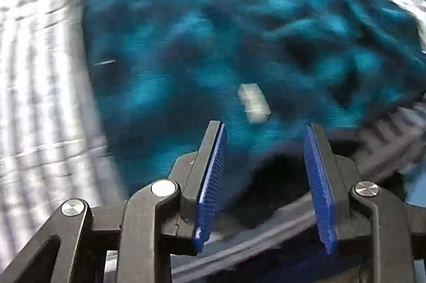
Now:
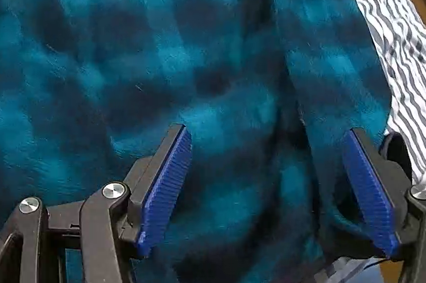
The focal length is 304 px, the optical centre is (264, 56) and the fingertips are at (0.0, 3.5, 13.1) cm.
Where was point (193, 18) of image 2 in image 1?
out of view
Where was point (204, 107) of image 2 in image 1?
[302, 22]
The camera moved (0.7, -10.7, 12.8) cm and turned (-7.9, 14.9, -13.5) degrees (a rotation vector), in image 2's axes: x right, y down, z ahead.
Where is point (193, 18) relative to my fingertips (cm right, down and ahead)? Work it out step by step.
Same point in image 1: out of view, so can't triangulate
Estimated depth ≈ 20.1 cm
Right of the camera = (x − centre x) × depth ÷ focal length = (193 − 264) × 20.1 ÷ 304 = -4.7 cm
Down from the camera = (y − centre y) × depth ÷ focal length = (18 − 56) × 20.1 ÷ 304 = -2.5 cm
From the fingertips = (right, down, depth) − fingertips = (-4.7, -2.5, 20.1) − (0.0, 3.5, 13.1) = (-4.7, -6.0, 7.0) cm
Between the fingers? no
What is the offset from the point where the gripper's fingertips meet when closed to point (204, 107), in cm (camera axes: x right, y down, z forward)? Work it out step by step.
Same point in image 1: (302, 22)
Lens distortion: small
Without the rotation = (302, 22) rotated by (7.9, -14.9, 13.5) degrees = (235, -20)
Disparity in y = -20 − 107 = -127 px
Pixels from centre = -20 − 56 = -76 px
Depth = (focal length × move down − pixels from centre × move ahead) ÷ disparity = (304 × (-10.7) − (-76) × 12.8) ÷ (-127) = (-3252.8 − (-972.8)) ÷ (-127) = -2280 ÷ (-127) = 18.0 cm
Right of the camera = (x − centre x) × depth ÷ focal length = (204 − 264) × 18.0 ÷ 304 = -3.6 cm
Down from the camera = (y − centre y) × depth ÷ focal length = (107 − 56) × 18.0 ÷ 304 = 3.0 cm
From the fingertips = (right, down, depth) − fingertips = (-3.6, 3.0, 18.0) − (0.0, 3.5, 13.1) = (-3.6, -0.5, 4.9) cm
Between the fingers? no
